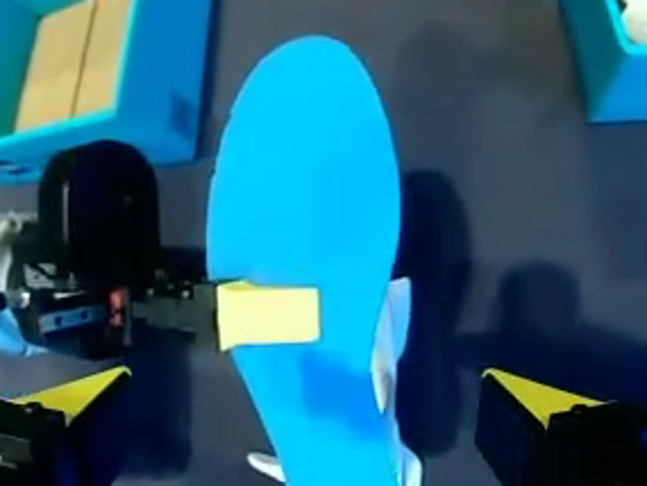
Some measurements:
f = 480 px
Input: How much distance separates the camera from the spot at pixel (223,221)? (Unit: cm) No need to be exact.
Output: 21 centimeters.
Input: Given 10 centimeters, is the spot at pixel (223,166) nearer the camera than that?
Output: No.
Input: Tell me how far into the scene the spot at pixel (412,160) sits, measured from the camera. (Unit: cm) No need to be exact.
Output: 44 centimeters.
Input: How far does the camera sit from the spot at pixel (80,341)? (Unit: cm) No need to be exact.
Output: 21 centimeters.
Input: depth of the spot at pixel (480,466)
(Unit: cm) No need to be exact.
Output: 39 centimeters.
